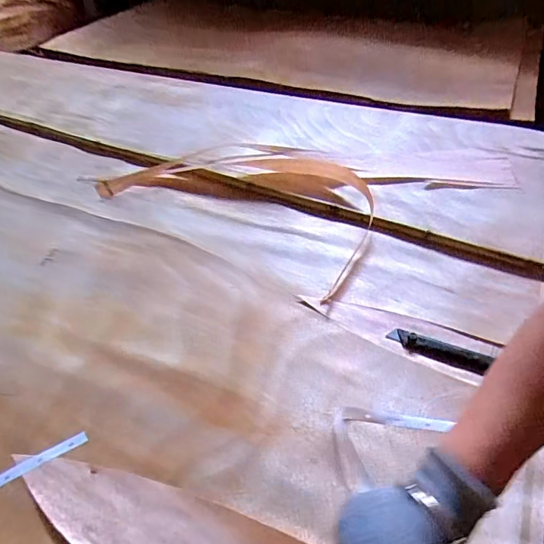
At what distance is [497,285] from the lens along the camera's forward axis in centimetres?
57.6

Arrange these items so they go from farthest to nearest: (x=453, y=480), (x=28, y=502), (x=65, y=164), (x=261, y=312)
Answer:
(x=65, y=164), (x=261, y=312), (x=28, y=502), (x=453, y=480)

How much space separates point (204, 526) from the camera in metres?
0.384

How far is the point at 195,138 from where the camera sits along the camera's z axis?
94.8cm

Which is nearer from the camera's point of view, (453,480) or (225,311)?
(453,480)

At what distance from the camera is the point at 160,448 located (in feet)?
1.448

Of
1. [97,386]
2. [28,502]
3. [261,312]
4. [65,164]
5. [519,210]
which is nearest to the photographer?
[28,502]

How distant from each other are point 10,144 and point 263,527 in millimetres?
1003

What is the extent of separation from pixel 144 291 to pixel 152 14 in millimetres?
2265

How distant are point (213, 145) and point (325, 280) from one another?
0.459 metres

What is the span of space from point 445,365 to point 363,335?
10.5cm

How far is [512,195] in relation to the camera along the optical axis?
733 mm

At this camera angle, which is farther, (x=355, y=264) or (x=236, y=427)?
(x=355, y=264)

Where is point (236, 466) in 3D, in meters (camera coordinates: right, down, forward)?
(-0.036, 0.202, 0.420)

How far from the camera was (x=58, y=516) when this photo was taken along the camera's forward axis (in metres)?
0.400

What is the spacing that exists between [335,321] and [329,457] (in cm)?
18.3

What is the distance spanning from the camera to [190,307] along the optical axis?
1.954 feet

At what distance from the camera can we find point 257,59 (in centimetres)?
204.9

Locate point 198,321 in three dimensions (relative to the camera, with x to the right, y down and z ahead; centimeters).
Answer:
(-10.0, 6.8, 57.4)

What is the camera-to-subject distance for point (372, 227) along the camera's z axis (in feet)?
2.206

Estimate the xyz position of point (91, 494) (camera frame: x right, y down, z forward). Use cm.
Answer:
(-18.1, 22.4, 41.4)

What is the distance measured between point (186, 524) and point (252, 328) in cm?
24.0
